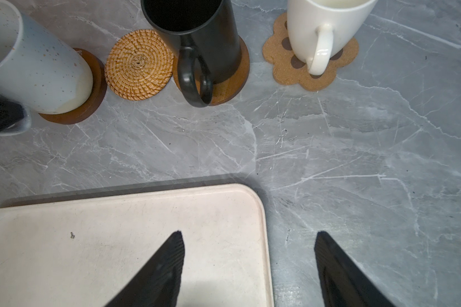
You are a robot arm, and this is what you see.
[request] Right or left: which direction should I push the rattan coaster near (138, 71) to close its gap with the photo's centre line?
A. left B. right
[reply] B
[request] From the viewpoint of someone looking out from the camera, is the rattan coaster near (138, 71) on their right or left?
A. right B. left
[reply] B
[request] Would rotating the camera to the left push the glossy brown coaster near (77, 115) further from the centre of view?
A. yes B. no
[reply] B
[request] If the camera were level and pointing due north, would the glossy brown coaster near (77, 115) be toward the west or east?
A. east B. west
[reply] B
